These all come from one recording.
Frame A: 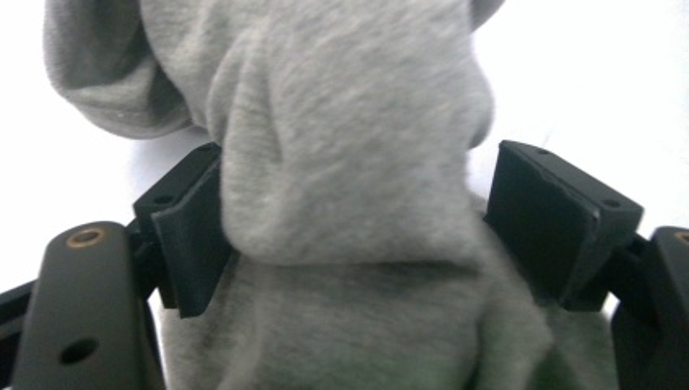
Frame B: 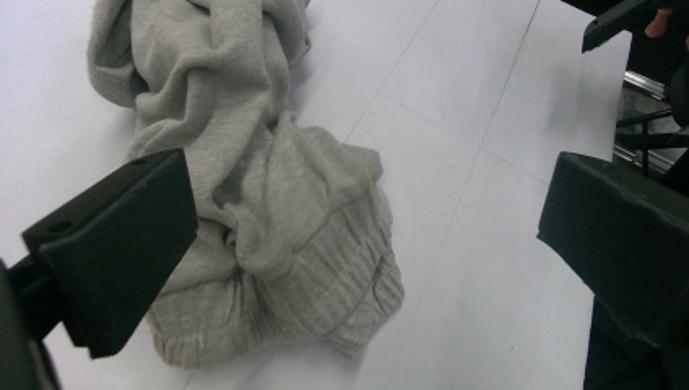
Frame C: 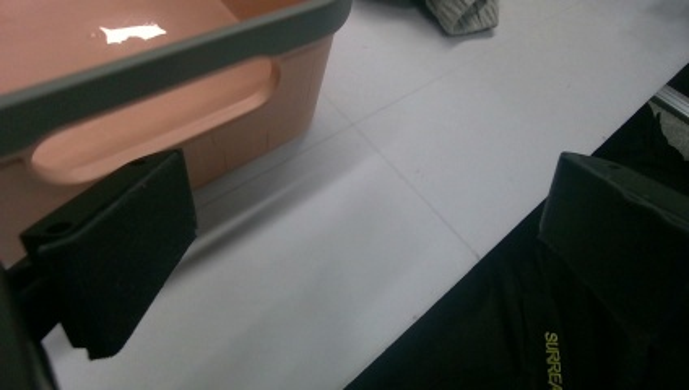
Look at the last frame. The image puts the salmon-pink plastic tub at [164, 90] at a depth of 10.9 centimeters.
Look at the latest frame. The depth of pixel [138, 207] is 6.8 centimeters.
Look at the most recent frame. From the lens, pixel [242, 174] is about 18.9 centimeters away.
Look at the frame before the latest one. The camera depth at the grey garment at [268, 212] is 14.7 centimeters.
